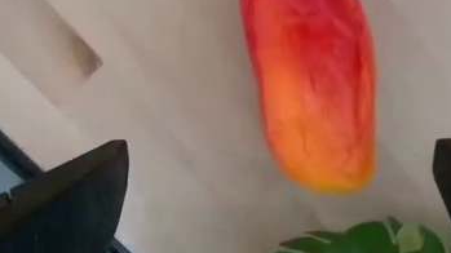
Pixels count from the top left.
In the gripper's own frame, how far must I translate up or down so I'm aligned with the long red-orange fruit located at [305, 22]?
up 0.020 metres

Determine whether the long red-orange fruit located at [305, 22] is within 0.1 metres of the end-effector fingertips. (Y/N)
Y

